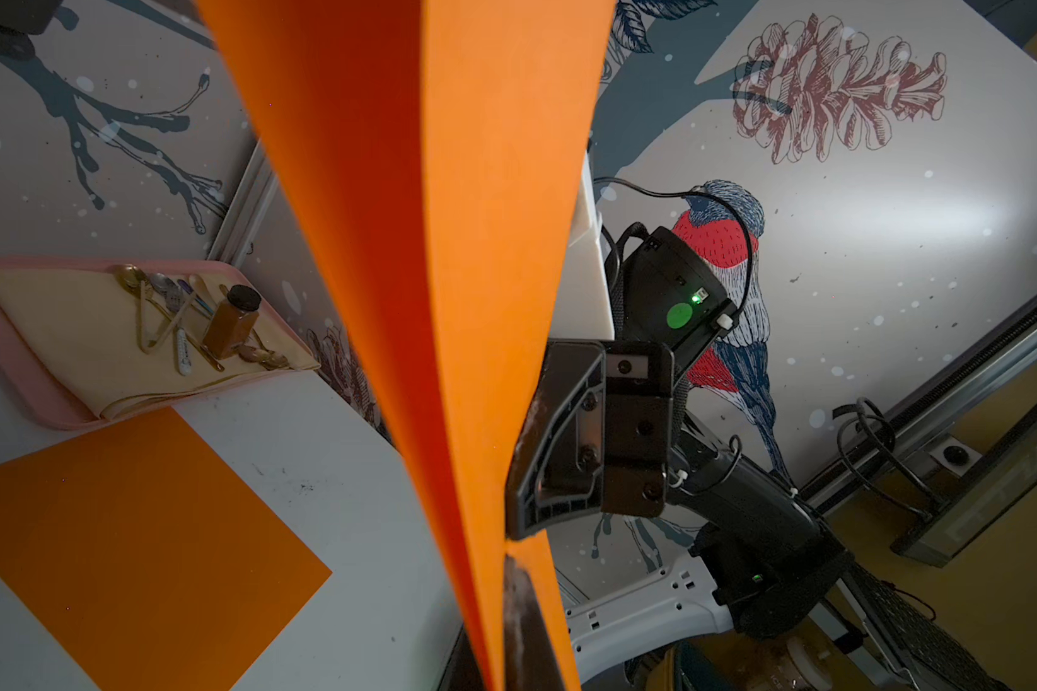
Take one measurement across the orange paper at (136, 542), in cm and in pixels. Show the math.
Actual span ~ 29.3 cm
Edges: (51, 447), (248, 667)
Span in the image = sqrt((248 - 51)**2 + (667 - 447)**2) = 295 px
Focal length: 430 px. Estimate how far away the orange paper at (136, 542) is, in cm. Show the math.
Depth = focal length * actual span / span in the image = 430 * 29.3 / 295 = 42.7 cm
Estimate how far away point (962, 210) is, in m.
0.533
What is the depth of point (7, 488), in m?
0.392
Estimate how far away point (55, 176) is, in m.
0.549
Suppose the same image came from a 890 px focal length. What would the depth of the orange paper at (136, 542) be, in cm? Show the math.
Depth = focal length * actual span / span in the image = 890 * 29.3 / 295 = 88.4 cm
